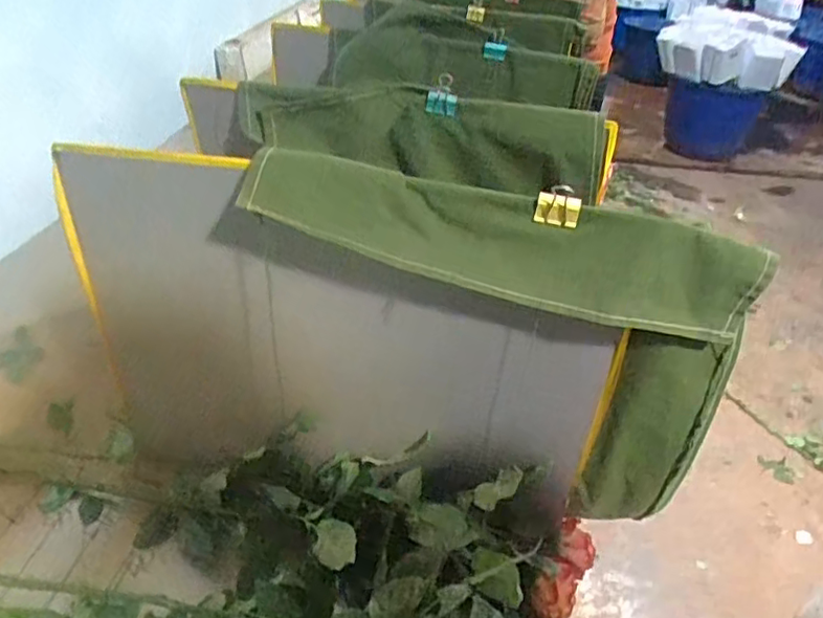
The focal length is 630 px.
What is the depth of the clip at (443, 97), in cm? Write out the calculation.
Endpoints: (443, 72), (443, 116)
Real size ≈ 4.8 cm
Apparent size = 116 - 72 = 44 px
Depth = focal length × real size / apparent size = 630 × 4.8 / 44 = 68.7 cm
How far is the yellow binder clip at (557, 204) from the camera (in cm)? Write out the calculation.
Endpoints: (535, 206), (581, 206)
Real size ≈ 3.5 cm
Apparent size = 581 - 535 = 46 px
Depth = focal length × real size / apparent size = 630 × 3.5 / 46 = 47.9 cm
